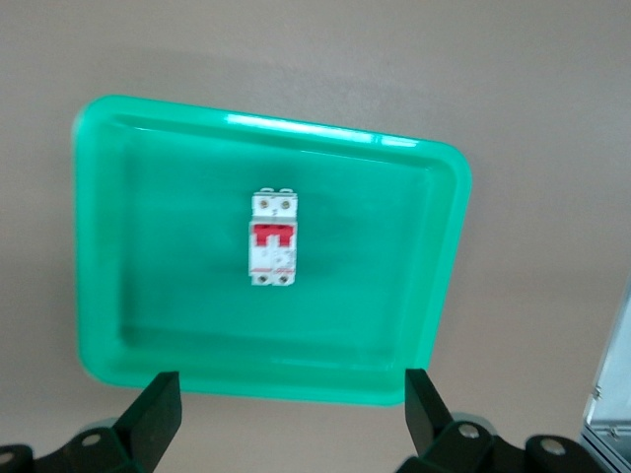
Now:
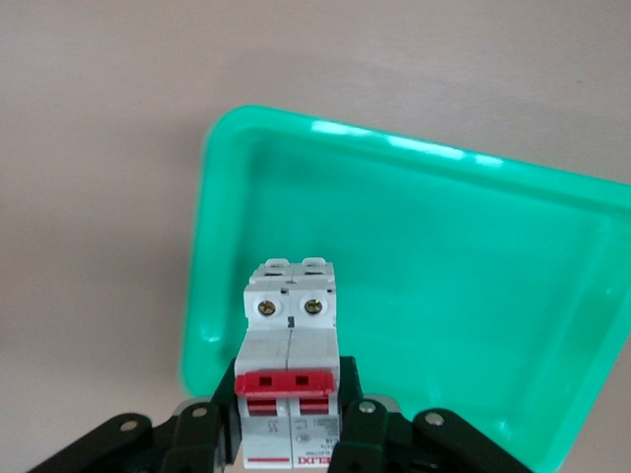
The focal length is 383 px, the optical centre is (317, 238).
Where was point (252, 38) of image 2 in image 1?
[109, 37]
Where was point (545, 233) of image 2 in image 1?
[385, 188]
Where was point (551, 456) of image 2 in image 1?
hidden
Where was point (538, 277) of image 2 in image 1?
[386, 226]
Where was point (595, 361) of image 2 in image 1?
[434, 288]
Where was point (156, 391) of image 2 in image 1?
[59, 383]
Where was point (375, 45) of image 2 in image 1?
[220, 39]
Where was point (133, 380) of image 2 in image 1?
[33, 376]
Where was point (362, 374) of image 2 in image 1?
[253, 334]
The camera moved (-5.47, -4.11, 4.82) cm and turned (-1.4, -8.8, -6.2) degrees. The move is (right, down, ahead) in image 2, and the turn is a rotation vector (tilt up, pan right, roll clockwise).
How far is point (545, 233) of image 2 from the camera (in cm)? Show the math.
In image 1: (385, 188)
Lens distortion: small
With the camera's turn undone = (385, 188) rotated by (1.4, 8.8, 6.2) degrees = (454, 187)
Disparity in x = 454 - 545 = -91 px
Pixels from centre = 454 - 317 = 137 px
Depth = (focal length · move right - pixels from centre · move ahead) / disparity = (383 · (-5.47) - 137 · 4.82) / (-91) = (-2095.01 - 660.34) / (-91) = -2755.35 / (-91) = 30.3 cm
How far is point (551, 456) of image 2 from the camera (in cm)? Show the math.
In image 1: hidden, so can't triangulate
Depth ≈ 31.1 cm
